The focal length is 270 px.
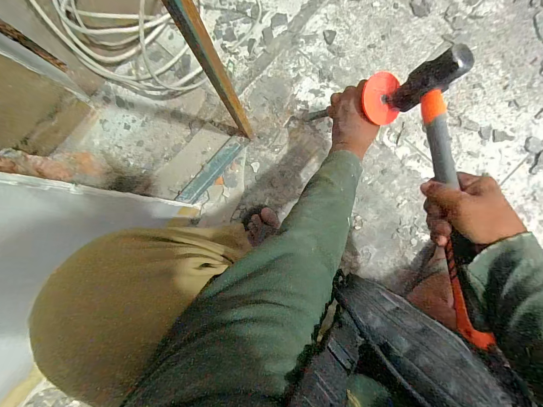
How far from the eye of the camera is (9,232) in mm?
327

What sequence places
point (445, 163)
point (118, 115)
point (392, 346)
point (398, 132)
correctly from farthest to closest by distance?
point (118, 115) > point (398, 132) > point (445, 163) > point (392, 346)

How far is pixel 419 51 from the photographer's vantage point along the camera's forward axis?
0.616 m

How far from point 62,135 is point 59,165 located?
0.309 m

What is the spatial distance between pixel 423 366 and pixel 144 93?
78.7 centimetres

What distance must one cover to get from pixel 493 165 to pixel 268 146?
498 millimetres

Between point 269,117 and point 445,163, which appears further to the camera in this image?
point 269,117

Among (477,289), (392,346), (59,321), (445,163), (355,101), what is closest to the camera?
(59,321)

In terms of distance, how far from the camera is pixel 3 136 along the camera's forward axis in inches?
23.87

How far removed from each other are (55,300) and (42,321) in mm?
15

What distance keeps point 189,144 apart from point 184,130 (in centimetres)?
4.2

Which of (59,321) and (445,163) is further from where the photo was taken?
(445,163)

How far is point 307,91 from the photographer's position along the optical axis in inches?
25.42

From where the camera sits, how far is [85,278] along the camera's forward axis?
0.718ft

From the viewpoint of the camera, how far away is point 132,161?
673 millimetres

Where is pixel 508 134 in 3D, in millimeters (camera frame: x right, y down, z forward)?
(517, -151, 589)

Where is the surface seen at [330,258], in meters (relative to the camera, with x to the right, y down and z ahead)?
(0.072, 0.066, 0.327)

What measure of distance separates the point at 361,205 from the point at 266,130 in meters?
0.284

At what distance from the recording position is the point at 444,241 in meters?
0.334

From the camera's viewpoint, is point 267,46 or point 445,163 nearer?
point 445,163

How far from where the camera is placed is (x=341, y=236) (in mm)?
355

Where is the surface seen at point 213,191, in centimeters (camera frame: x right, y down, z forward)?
(-13.5, -2.9, 63.2)

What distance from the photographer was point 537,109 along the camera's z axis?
0.585 m
